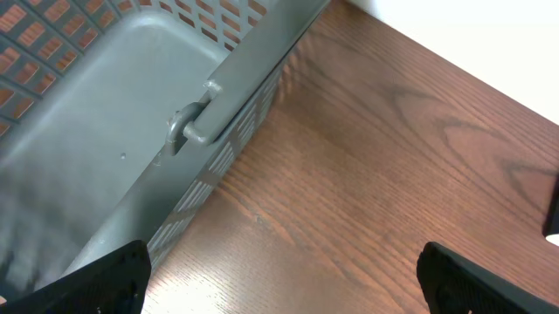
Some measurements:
The lateral shift required before the jaws line up with the grey basket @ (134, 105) is 19.7 centimetres left.
The scene depth at the grey basket is 37.6 centimetres.
